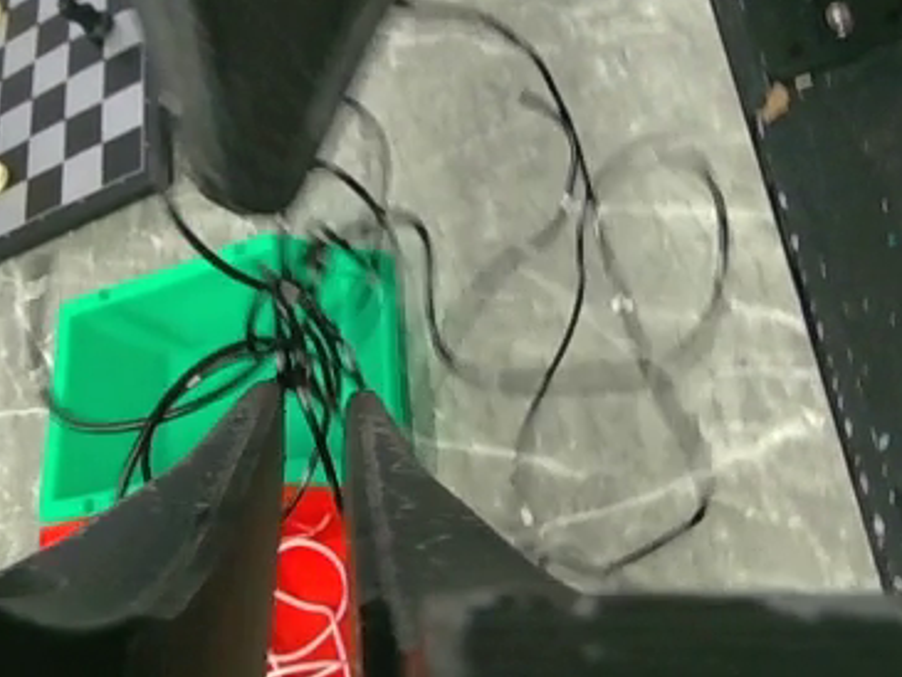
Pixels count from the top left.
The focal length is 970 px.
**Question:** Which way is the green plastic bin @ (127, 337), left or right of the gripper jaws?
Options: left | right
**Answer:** left

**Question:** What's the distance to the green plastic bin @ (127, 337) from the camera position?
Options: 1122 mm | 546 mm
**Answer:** 546 mm

